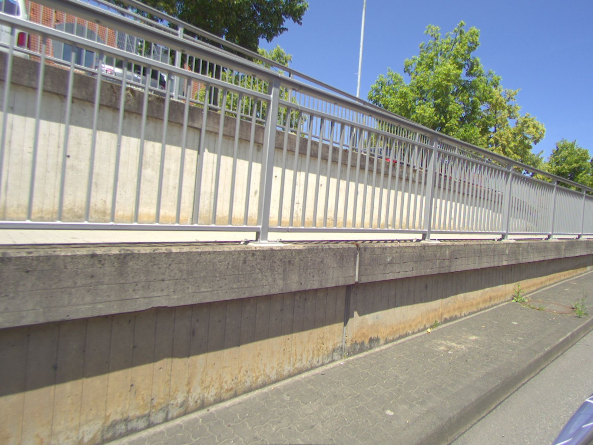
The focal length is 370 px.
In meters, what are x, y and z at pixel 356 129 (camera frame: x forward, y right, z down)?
(3.48, 0.57, -0.85)

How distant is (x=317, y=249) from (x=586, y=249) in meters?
8.65

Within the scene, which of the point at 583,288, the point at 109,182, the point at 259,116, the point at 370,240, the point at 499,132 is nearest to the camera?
the point at 259,116

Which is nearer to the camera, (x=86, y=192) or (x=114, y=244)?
(x=114, y=244)

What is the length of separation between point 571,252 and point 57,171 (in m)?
9.65

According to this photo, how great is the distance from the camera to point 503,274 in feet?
18.8

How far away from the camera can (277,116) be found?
9.55 ft

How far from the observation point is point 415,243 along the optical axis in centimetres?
393

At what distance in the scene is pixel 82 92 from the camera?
6.61ft

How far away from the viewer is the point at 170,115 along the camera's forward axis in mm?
2356

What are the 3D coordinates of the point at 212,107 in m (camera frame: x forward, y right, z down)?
(2.52, -0.57, -0.76)

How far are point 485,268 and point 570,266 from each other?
4406mm

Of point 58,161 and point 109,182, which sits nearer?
point 58,161

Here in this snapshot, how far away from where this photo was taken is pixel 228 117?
262cm

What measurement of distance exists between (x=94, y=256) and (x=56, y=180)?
374 centimetres

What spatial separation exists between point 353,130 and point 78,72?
2281mm

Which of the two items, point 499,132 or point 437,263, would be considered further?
point 499,132

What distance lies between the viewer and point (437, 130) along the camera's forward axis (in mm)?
4366

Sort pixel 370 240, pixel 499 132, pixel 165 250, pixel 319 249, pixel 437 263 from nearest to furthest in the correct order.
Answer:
1. pixel 165 250
2. pixel 319 249
3. pixel 370 240
4. pixel 437 263
5. pixel 499 132

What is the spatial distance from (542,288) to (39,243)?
781cm

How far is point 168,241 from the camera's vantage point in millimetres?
2653

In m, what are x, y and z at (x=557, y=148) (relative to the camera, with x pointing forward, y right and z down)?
(35.40, 25.44, -6.91)

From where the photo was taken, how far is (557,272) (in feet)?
24.7
